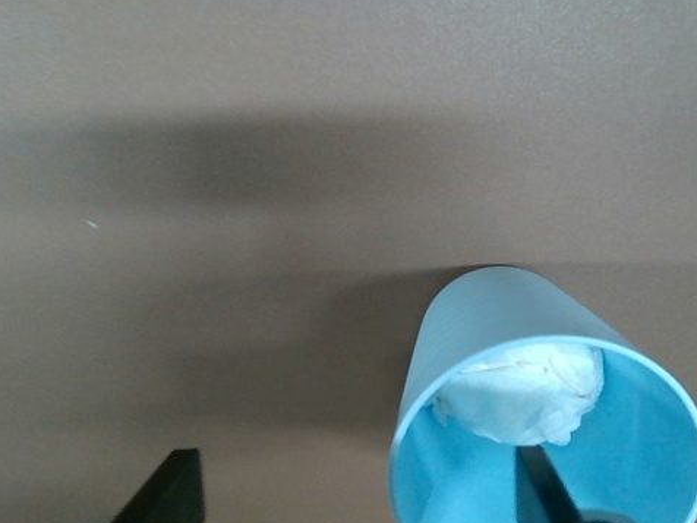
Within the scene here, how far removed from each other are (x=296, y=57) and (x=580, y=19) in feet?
0.302

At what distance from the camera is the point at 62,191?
0.681 feet

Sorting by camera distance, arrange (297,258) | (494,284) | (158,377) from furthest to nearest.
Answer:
(158,377)
(297,258)
(494,284)

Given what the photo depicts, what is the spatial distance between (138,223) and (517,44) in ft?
0.473

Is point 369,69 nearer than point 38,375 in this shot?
Yes

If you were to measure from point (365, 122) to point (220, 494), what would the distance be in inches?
6.45

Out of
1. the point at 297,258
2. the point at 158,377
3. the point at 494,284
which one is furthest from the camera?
the point at 158,377

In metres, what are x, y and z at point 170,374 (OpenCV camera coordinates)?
(-0.068, 0.044, 0.226)

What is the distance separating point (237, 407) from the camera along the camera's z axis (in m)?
0.228

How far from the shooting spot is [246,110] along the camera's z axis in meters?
0.192

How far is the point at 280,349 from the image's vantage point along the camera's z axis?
0.716ft

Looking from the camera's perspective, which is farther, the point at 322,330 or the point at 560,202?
the point at 322,330

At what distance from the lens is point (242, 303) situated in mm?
214

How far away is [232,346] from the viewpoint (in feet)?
0.721

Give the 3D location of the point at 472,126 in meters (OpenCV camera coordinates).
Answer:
(0.041, -0.045, 0.186)

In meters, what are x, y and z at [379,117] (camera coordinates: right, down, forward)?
(0.011, -0.048, 0.188)

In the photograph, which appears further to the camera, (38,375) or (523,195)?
(38,375)

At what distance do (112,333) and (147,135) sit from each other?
7.7 centimetres

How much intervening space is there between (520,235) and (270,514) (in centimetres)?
15.6

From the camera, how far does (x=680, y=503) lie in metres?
0.128

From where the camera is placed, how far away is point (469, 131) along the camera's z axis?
0.612 feet

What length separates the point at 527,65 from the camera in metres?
0.178

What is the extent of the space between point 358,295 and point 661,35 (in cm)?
13.3
